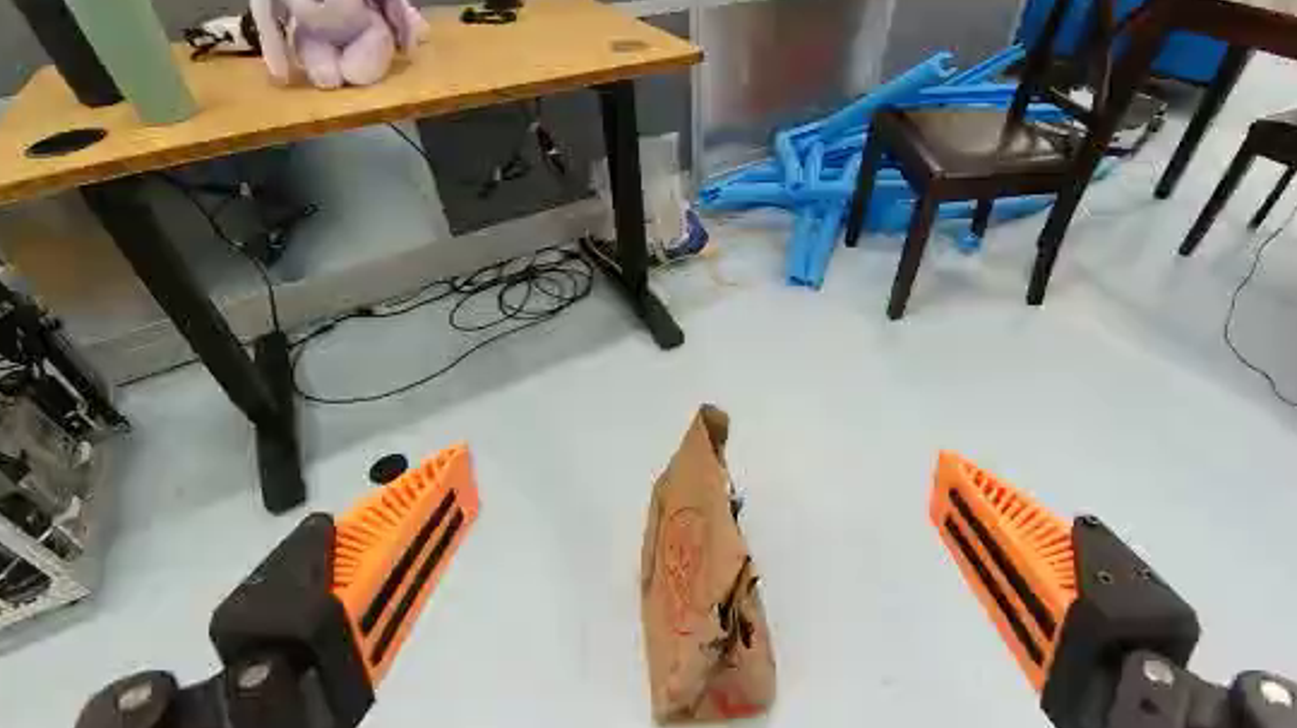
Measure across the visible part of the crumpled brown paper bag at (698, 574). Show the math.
Actual size ≈ 40.9 cm
Edges: (680, 441), (718, 722)
Size in pixels = √((718 − 680)² + (722 − 441)²) = 284 px
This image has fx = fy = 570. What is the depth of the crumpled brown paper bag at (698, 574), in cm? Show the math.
Distance = focal length × actual size ÷ size in pixels = 570 × 40.9 ÷ 284 = 82.1 cm
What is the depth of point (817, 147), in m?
1.977
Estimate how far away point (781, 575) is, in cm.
103.0
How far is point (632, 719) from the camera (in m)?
0.855
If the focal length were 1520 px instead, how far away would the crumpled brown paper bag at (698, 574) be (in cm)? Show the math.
Distance = focal length × actual size ÷ size in pixels = 1520 × 40.9 ÷ 284 = 218.9 cm
